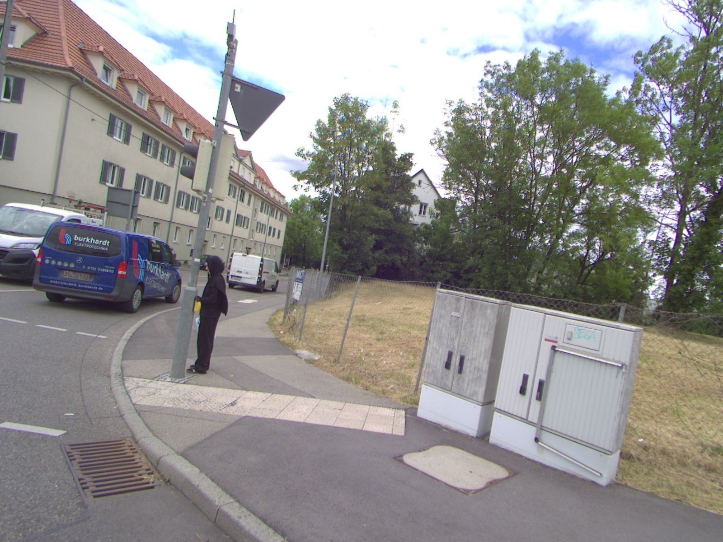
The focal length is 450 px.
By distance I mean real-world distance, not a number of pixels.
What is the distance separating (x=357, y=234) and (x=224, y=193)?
2092 cm

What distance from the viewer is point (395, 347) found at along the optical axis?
30.1 ft

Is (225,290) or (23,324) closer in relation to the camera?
(225,290)

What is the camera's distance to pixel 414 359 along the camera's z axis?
814cm

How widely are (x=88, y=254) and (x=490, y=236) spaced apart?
21564 mm

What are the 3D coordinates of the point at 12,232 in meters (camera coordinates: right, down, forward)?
(-9.46, -0.98, 12.60)

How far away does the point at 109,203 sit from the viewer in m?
28.4

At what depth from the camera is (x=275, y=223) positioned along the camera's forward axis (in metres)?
75.6

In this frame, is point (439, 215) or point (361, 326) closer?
point (361, 326)

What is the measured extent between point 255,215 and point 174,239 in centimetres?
2283

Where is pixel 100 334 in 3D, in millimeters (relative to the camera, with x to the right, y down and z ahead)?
(-4627, 1098, 8113)

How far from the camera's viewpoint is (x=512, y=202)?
26121 mm

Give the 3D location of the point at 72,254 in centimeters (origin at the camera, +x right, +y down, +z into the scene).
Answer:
(-607, -32, 971)

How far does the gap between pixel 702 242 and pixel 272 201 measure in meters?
58.9

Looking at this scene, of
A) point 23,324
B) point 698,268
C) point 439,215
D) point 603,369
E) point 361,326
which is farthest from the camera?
point 439,215

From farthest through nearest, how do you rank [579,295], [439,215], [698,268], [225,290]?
[439,215] > [579,295] > [698,268] > [225,290]

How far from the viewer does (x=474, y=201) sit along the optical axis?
35.2 m

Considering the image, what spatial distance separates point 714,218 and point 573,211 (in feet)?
40.3

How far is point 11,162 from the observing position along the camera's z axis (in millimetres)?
24551

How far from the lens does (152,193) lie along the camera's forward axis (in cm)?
3483

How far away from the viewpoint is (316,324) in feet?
37.9

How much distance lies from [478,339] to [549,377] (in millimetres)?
812

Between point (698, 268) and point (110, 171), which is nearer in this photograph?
point (698, 268)
